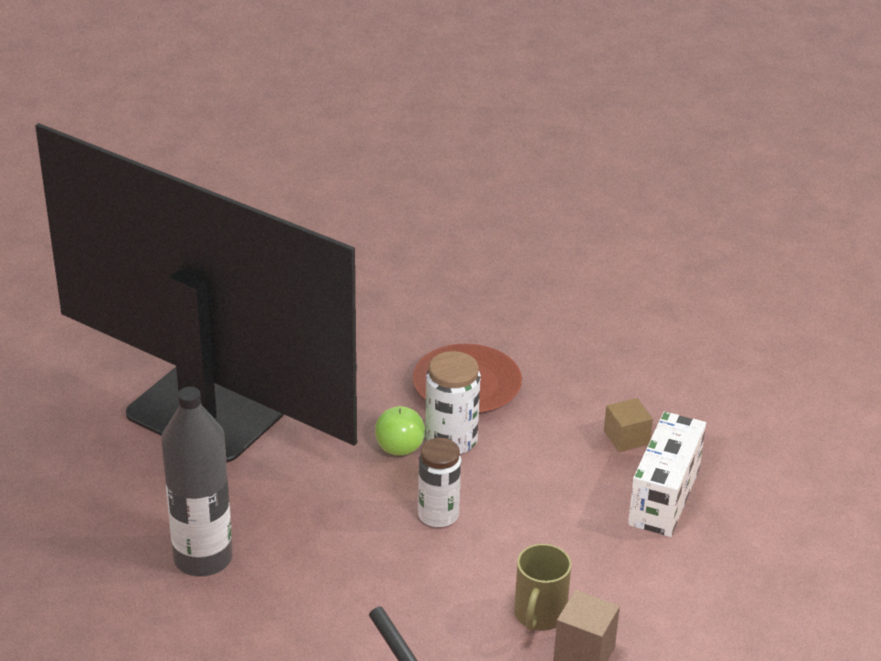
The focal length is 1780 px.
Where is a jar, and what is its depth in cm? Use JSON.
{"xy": [452, 399], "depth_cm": 274.5}
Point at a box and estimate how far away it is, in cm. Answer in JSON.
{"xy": [585, 629], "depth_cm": 242.0}
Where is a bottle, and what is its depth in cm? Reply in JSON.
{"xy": [196, 488], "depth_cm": 249.5}
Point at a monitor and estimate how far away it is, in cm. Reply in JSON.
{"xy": [204, 293], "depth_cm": 270.9}
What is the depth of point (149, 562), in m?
2.622
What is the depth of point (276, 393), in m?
2.755
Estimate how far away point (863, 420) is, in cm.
290.9
